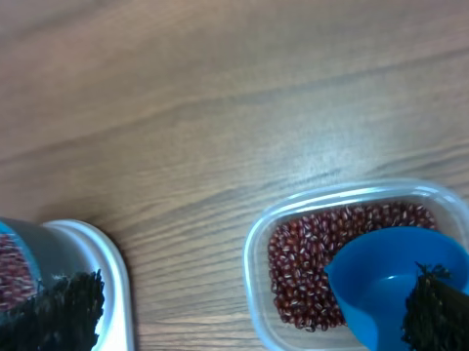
<question>how far ahead along the gripper direction is the small blue scoop near 373,272</question>
<answer>The small blue scoop near 373,272 is 0.114 m ahead.</answer>
<question>What is the two-direction offset between the gripper axis and the bowl near 279,335?</question>
<answer>Move 0.015 m right and 0.130 m down to align with the bowl near 279,335.</answer>
<question>For alignment with the small blue scoop near 373,272, is a left correction of the hand required? Yes or no?</question>
<answer>no</answer>
<question>Along the approach vector, what's the offset from the TCP to the bowl near 279,335?</question>
<answer>Looks like 0.087 m.</answer>
